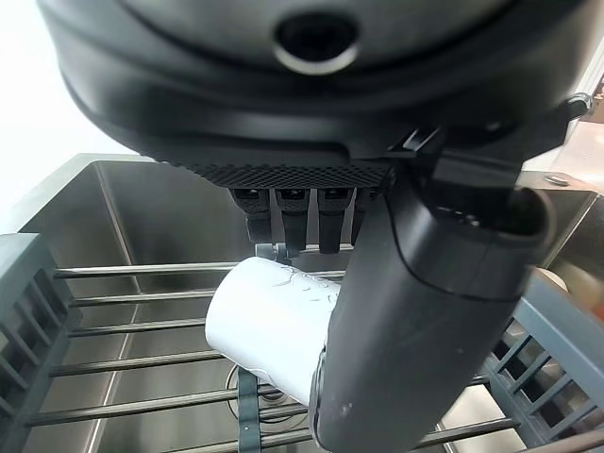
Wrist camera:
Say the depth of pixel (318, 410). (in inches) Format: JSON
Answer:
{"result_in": 3.6}
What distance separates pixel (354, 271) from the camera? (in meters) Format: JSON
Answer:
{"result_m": 0.073}
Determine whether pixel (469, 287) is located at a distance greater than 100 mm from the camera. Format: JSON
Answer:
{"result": false}
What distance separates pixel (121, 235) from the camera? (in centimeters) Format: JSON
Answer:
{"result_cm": 34.5}
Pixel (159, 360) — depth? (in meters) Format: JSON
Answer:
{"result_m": 0.179}
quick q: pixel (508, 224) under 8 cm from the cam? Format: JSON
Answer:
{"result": true}
